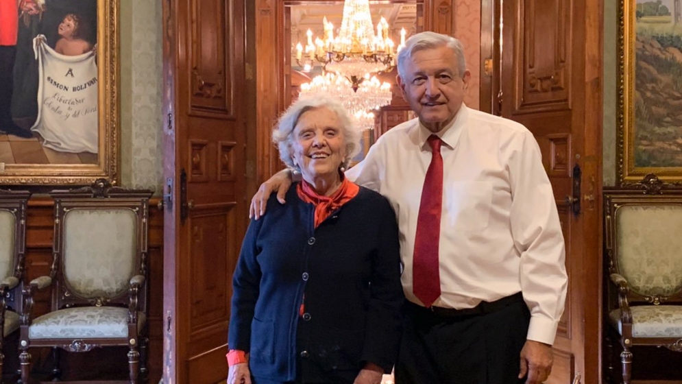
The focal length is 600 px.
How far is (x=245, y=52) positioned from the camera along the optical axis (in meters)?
3.55

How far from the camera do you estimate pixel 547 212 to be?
1.68 metres

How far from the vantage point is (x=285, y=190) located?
1807mm

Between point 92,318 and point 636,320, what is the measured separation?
2932 mm

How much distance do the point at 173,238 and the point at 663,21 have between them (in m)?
3.23

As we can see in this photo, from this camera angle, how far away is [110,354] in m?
3.80

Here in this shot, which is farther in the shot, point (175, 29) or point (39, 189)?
point (39, 189)

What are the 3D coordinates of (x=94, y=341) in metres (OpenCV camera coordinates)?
(-1.33, 0.80, 3.25)

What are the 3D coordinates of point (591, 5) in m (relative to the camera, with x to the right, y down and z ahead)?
(1.17, -0.88, 2.83)

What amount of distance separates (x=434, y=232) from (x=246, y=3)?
2.37 meters

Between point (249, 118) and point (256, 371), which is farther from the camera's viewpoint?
point (249, 118)

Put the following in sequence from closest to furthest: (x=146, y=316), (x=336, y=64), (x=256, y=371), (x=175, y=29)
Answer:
(x=256, y=371)
(x=175, y=29)
(x=146, y=316)
(x=336, y=64)

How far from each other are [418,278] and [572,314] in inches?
66.8

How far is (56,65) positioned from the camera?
3811 mm

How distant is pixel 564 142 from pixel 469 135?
56.8 inches

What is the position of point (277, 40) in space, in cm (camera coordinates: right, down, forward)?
(-48, -115, 455)

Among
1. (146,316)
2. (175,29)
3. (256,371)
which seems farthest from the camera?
(146,316)

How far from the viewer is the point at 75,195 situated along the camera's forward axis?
3.72m

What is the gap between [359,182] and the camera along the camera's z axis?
6.63 feet

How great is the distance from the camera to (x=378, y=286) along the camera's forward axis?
5.58ft

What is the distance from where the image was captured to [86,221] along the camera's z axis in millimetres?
3674

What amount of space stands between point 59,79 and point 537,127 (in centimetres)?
291
